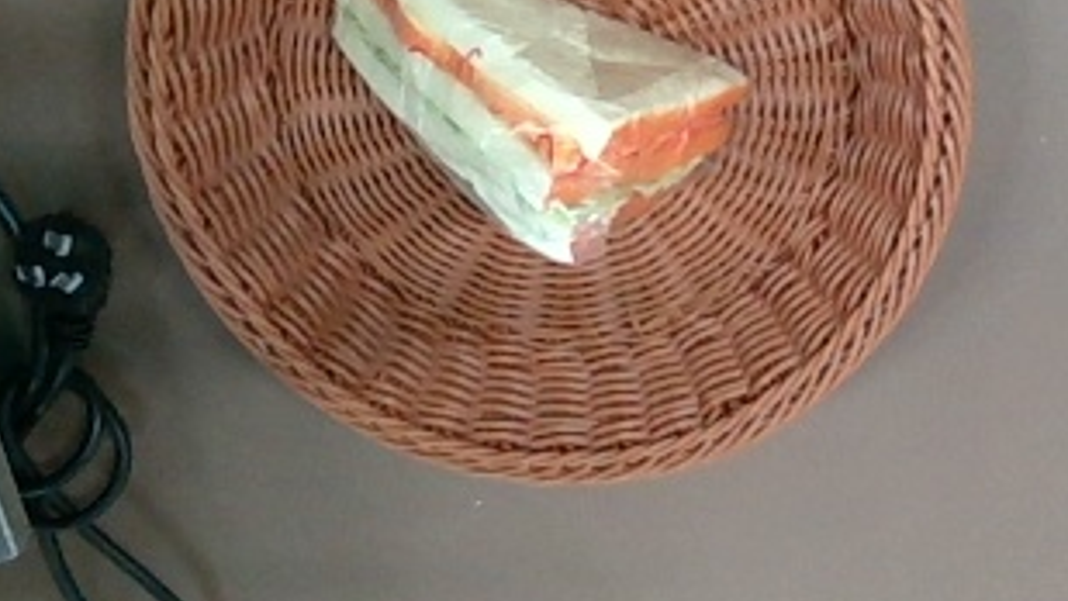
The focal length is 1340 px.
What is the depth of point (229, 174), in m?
0.469
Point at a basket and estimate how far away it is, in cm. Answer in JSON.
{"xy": [295, 278], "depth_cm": 48.4}
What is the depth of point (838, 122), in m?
0.496
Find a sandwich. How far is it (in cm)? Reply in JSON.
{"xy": [534, 88], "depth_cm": 42.2}
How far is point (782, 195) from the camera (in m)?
0.508
